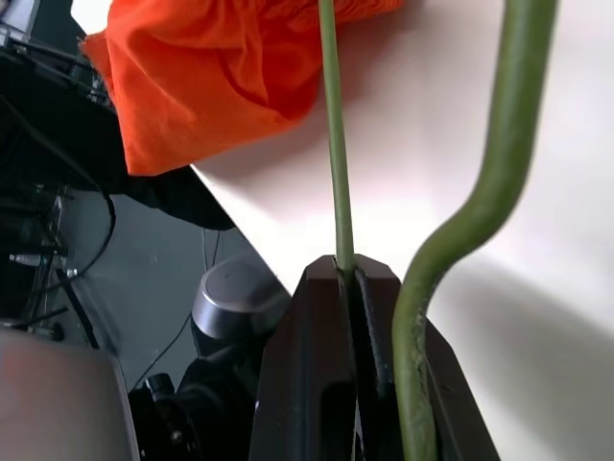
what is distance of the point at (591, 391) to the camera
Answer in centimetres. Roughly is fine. About 10 centimetres from the camera.
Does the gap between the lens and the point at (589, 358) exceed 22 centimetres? no
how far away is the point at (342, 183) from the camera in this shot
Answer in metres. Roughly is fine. Somewhere near 0.09 metres.
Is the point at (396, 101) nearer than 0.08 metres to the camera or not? no
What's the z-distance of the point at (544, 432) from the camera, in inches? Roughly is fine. Roughly 4 inches from the viewpoint.
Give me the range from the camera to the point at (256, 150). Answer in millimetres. About 193 millimetres from the camera.
